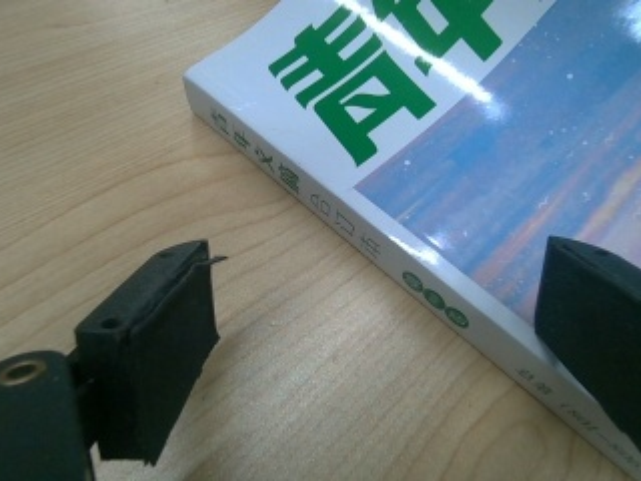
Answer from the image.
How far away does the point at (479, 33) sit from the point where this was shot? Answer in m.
about 0.147 m

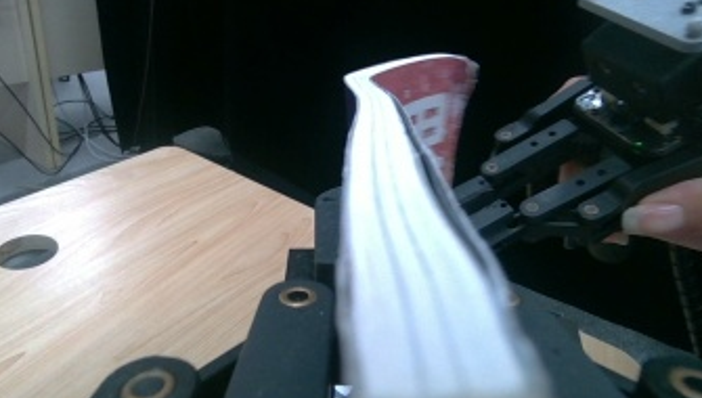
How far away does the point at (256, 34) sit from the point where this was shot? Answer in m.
about 1.425 m

